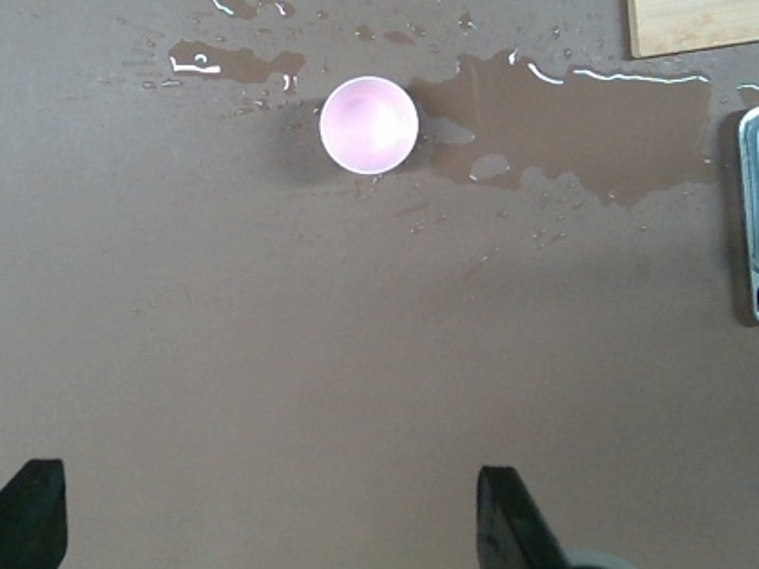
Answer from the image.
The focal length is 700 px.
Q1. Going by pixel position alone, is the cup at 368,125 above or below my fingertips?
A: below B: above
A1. B

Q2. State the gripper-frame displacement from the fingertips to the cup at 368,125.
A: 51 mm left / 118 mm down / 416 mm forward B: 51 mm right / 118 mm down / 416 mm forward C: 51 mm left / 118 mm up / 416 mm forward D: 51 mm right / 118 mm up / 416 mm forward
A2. D

